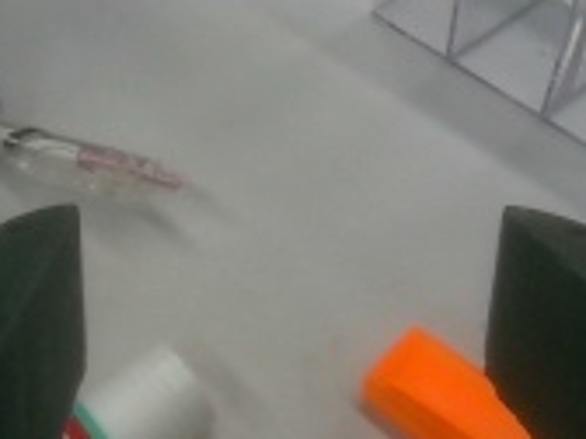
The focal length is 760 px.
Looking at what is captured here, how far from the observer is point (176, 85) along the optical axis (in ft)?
0.94

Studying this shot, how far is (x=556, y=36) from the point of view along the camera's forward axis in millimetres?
240

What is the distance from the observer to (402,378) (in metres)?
0.20

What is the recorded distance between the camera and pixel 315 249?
0.777 ft

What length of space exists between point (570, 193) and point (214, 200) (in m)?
0.11

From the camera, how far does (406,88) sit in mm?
280

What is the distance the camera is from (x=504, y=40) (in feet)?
0.85

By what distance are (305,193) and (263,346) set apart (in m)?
0.06

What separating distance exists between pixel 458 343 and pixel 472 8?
11.5cm

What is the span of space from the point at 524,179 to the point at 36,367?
0.674 feet

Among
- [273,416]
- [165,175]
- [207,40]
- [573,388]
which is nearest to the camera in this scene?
[573,388]

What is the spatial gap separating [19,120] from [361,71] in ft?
0.42

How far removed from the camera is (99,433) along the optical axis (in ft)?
0.57

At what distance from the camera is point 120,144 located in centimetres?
26.6

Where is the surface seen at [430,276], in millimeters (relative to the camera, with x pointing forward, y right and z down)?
(230, 40, 17)

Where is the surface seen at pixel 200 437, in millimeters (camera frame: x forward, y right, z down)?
(200, -25, 58)

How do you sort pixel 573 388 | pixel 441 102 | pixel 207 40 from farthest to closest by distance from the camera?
pixel 207 40 → pixel 441 102 → pixel 573 388

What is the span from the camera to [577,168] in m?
0.25

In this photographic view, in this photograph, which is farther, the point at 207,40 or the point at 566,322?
the point at 207,40

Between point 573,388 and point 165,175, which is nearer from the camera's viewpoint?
point 573,388

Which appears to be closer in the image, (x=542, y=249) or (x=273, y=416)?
(x=542, y=249)

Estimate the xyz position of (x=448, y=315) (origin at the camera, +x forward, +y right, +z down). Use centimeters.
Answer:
(22.2, 4.3, 2.7)

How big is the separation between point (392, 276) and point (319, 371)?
0.125ft
